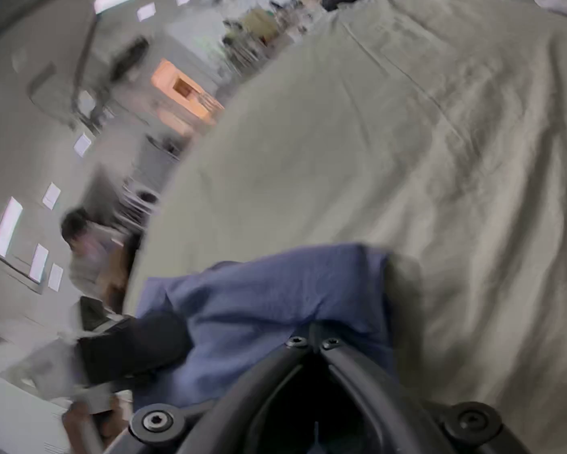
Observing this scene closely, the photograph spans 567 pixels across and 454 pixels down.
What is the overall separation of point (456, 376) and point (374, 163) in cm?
17.4

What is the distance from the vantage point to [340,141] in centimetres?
23.1

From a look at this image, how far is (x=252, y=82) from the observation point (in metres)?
0.723

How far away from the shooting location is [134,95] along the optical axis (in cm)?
514.5

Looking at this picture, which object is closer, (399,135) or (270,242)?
(399,135)

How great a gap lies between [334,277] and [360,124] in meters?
0.175

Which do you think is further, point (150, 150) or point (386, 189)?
point (150, 150)

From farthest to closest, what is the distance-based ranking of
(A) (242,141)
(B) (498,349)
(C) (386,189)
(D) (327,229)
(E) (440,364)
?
(A) (242,141), (D) (327,229), (C) (386,189), (E) (440,364), (B) (498,349)

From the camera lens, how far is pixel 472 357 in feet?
0.263

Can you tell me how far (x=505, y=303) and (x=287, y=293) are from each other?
0.124 m

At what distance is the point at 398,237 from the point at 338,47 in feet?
1.345

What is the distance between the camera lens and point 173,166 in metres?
2.756

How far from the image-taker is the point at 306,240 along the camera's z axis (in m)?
0.215

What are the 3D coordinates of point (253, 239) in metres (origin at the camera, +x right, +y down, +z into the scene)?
(-0.037, 0.015, 0.284)

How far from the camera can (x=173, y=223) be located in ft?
2.330

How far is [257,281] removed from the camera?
0.442 feet

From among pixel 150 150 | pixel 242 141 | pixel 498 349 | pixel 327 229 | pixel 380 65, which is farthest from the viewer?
pixel 150 150

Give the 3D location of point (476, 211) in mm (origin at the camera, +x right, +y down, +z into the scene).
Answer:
(119, -10, 108)

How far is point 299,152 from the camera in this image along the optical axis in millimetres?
281

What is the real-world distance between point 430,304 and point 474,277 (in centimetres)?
3.1

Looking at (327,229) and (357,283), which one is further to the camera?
(327,229)

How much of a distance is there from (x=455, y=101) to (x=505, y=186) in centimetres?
9.6

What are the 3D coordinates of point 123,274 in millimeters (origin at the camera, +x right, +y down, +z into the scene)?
(-997, 281, 1190)
